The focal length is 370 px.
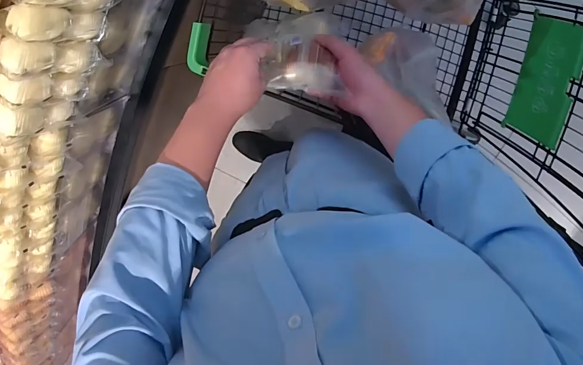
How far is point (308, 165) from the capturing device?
1.520ft

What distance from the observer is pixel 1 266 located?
45.4 cm

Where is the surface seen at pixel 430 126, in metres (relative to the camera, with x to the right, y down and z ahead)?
(0.160, -0.068, 0.401)

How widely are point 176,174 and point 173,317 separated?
141 millimetres

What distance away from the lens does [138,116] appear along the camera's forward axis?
0.697m

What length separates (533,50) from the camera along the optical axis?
0.619 metres

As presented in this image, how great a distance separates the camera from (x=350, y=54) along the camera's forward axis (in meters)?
0.496

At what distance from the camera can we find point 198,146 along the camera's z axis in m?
0.387

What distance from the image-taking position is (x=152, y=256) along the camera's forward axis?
311 millimetres

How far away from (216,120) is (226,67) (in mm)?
84

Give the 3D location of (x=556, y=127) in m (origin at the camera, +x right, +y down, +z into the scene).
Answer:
(0.506, -0.124, 0.563)

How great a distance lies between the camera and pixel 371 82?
1.562ft

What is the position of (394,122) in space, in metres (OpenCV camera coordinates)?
(0.131, -0.078, 0.453)

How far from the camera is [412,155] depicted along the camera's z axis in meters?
0.409
